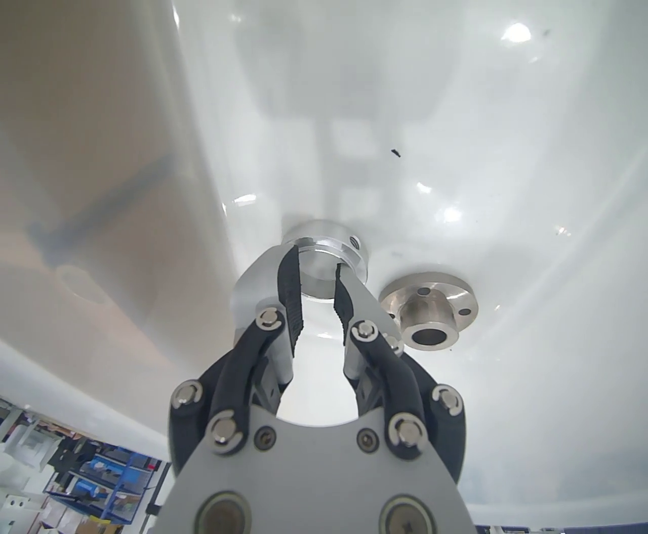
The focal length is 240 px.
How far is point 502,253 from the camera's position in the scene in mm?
116

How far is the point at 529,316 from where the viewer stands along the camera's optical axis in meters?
0.143

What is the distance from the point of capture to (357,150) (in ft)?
0.313

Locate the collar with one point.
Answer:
[326,237]

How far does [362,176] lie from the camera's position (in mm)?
103

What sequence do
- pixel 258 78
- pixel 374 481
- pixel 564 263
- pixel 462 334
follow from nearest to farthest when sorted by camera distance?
pixel 374 481
pixel 258 78
pixel 564 263
pixel 462 334

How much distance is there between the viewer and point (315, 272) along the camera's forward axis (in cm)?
13.2

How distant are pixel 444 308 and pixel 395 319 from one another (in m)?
0.029

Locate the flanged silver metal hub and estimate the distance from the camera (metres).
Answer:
[430,314], 0.127 metres

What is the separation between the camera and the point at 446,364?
19.6 cm

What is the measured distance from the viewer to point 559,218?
99 millimetres

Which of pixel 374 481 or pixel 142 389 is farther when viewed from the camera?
pixel 142 389

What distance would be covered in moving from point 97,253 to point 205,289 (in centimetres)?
6.9

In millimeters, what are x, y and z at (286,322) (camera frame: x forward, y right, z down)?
(88, -11, 19)

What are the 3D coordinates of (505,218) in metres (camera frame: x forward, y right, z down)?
(0.104, 0.085, -0.023)

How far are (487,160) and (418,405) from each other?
3.60 inches

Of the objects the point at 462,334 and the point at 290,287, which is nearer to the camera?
the point at 290,287

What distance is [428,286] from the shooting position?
130 millimetres

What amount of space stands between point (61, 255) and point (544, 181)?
0.548ft

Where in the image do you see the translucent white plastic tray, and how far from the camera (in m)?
(507, 152), 0.087 m
